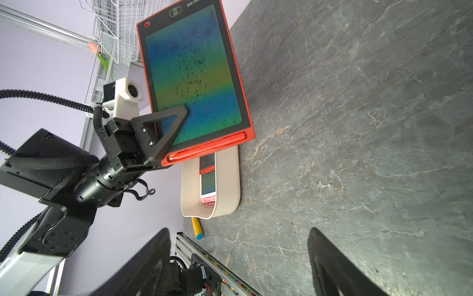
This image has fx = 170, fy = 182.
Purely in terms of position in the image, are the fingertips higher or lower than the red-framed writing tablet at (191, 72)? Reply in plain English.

The fingertips are lower in the image.

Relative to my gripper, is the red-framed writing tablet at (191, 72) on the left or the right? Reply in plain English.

To line up with the red-framed writing tablet at (191, 72), the gripper must shift left.

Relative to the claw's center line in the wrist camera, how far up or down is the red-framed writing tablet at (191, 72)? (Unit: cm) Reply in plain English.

For the arm to point straight at the red-framed writing tablet at (191, 72), its up/down shift in the gripper's own frame is 7cm up.

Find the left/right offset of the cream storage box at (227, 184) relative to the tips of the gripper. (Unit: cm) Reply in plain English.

The lateral move that lines the hand up with the cream storage box at (227, 184) is 3cm to the left.

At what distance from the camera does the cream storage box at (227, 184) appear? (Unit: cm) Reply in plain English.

From where the picture was taken, the cream storage box at (227, 184) is about 40cm away.

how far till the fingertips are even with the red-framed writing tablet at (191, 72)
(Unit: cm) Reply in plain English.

Only counting the approach direction, the red-framed writing tablet at (191, 72) is forward of the fingertip plane by 18cm.

